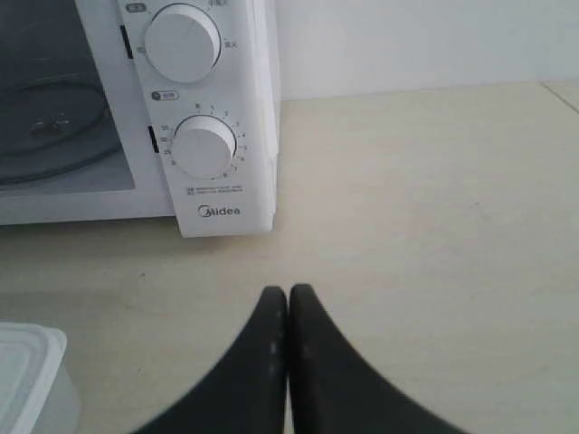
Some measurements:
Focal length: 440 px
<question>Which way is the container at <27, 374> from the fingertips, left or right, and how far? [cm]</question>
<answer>For the container at <27, 374>: 14.0 centimeters left.</answer>
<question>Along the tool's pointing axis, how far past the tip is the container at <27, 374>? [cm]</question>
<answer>9.6 centimeters from the fingertips.</answer>
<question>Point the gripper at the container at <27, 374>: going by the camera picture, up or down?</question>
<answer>Camera frame says down.</answer>
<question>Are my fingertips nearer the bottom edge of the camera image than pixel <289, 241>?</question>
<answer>Yes.</answer>
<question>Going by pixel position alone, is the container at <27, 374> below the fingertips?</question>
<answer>Yes.</answer>
